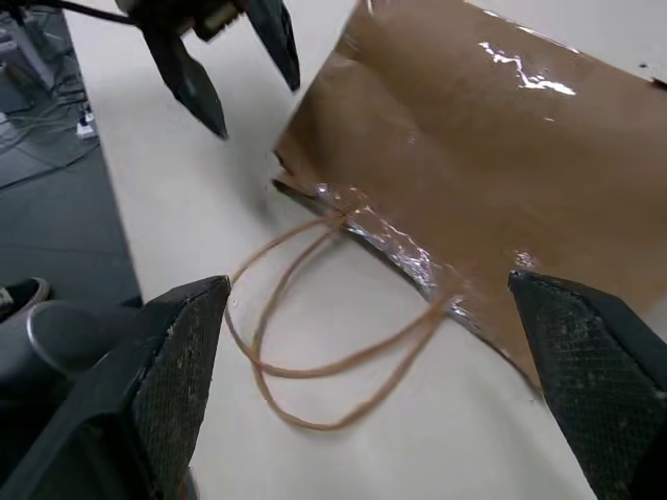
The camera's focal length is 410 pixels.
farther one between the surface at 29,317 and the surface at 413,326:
the surface at 29,317
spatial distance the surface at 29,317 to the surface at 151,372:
37.8 centimetres
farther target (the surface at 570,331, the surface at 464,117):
the surface at 464,117
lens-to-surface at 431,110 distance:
20.0 centimetres
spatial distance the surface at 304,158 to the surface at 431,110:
8.0 centimetres
